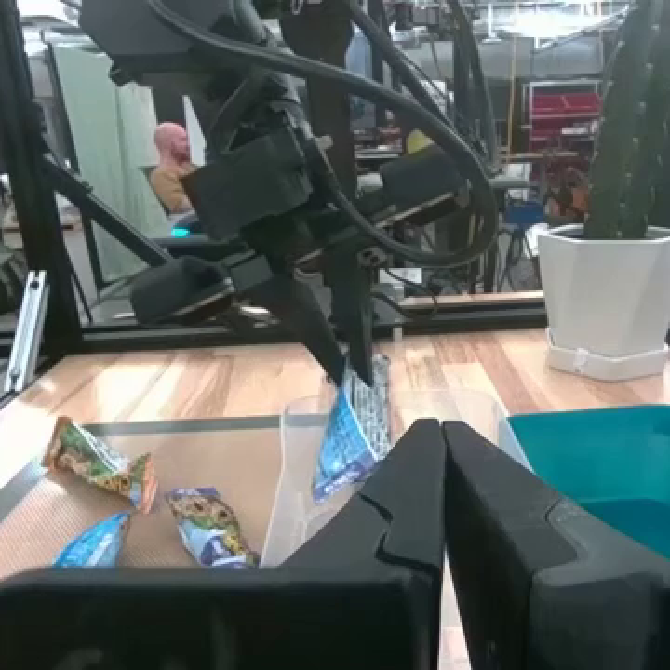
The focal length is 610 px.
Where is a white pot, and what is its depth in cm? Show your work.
Pixel: (609, 278)
Edges: (610, 379), (614, 241)
Apparent span = √((614 − 610)² + (379 − 241)²) = 138 px
Physical span ≈ 14.1 cm
Distance from the camera = focal length × physical span ÷ apparent span = 610 × 14.1 ÷ 138 = 62.3 cm
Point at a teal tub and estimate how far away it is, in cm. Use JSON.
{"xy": [637, 462], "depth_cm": 40.6}
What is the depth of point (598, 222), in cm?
61.0
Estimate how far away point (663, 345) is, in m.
0.64
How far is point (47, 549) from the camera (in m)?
0.39
